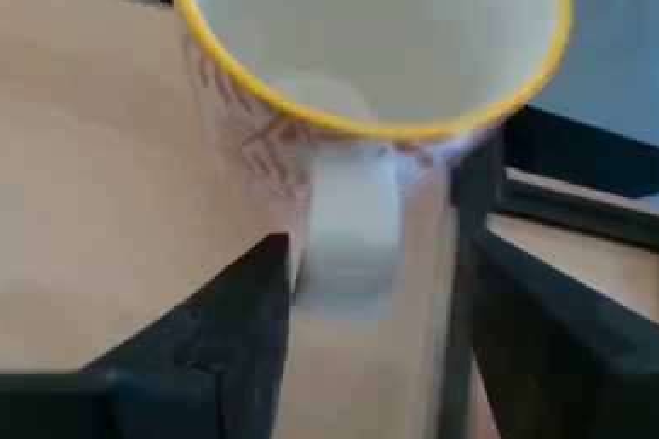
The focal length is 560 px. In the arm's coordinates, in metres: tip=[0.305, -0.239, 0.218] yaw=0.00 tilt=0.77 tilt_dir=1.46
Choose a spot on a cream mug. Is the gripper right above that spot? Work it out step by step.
Cream mug: at (365, 28)
Going straight down, the gripper lands at: (376, 259)
Gap right in the image ≈ 0.004 m
Gap up in the image ≈ 0.071 m
Image right, in the arm's axes = (cos(yaw), sin(yaw)) = (cos(0.00), sin(0.00)) = (1.000, 0.000)
Image up, in the arm's axes = (-sin(yaw), cos(yaw)) = (0.000, 1.000)
Move = gap right × image right + gap up × image up = 0.004 × (1.000, 0.000) + 0.071 × (0.000, 1.000) = (0.004, 0.071) m
New position = tip + move = (0.305, -0.239) + (0.004, 0.071) = (0.309, -0.168) m
Length of the move = √(0.004² + 0.071²) = 0.071 m
Lined up (within 0.02 m)? 0.071 ≥ 0.02, so no
